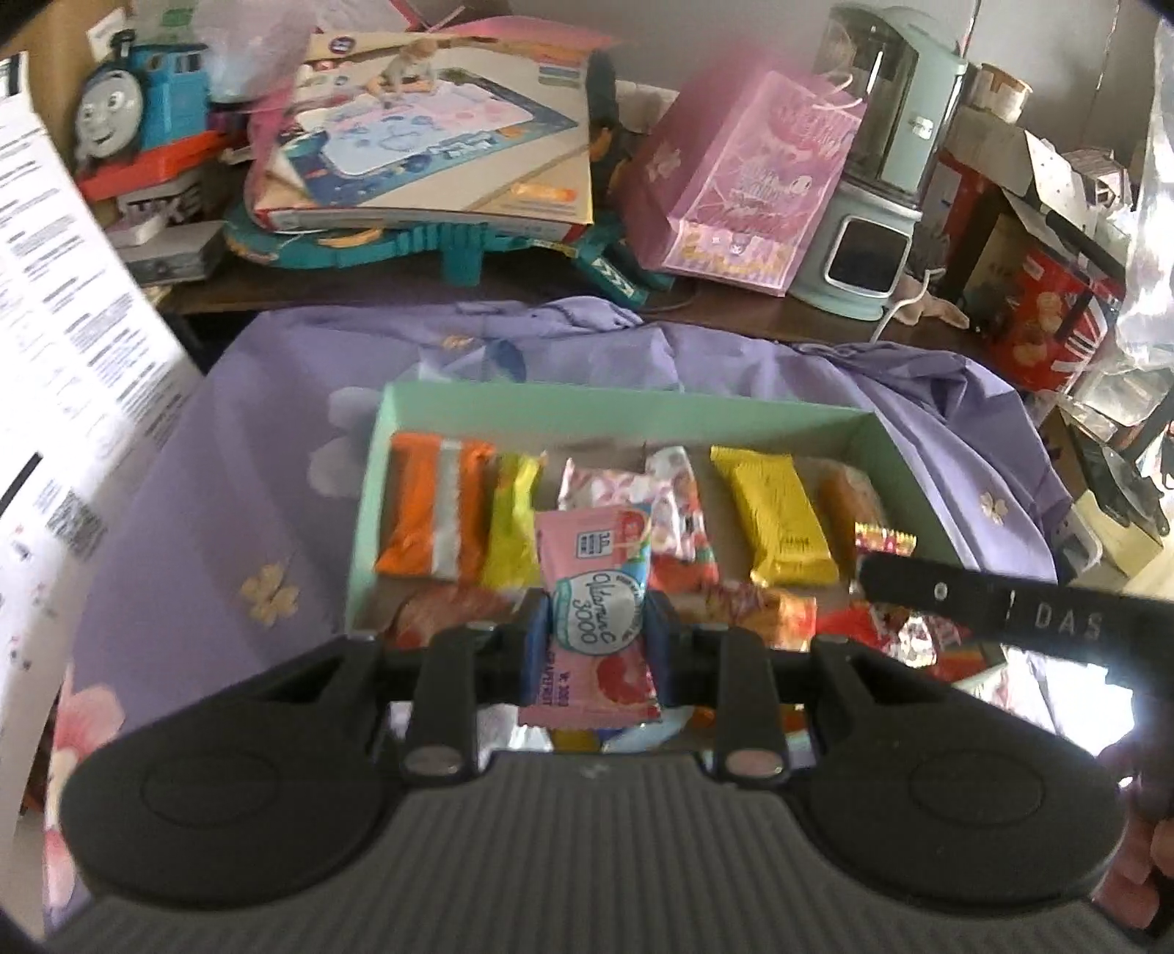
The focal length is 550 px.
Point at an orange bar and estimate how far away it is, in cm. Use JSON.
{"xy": [423, 514], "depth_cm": 30.3}
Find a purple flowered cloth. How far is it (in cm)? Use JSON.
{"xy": [219, 514], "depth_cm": 29.3}
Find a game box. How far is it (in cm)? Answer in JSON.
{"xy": [439, 139], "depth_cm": 42.5}
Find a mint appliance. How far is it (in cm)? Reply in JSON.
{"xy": [880, 191], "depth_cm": 51.9}
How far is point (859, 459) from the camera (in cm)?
42.4
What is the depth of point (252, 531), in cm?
29.0
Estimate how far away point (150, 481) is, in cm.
29.8
